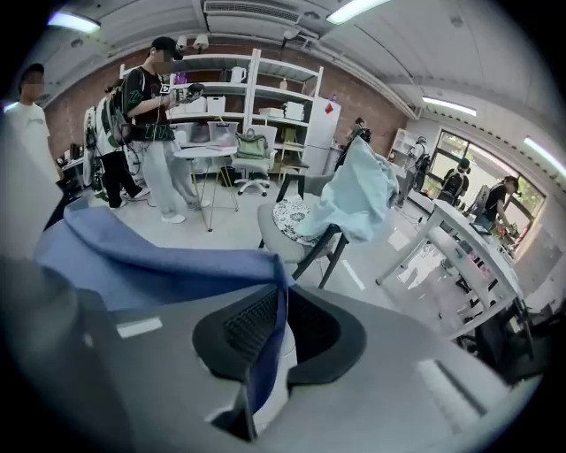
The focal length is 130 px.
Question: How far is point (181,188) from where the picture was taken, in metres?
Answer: approximately 1.105 metres

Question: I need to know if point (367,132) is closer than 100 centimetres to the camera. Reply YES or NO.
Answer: NO

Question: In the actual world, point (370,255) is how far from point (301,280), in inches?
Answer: approximately 34.0 inches

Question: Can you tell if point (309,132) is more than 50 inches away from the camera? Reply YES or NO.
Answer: YES

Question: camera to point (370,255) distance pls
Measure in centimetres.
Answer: approximately 124.7 centimetres

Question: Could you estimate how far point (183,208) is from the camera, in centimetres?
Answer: approximately 132.4 centimetres

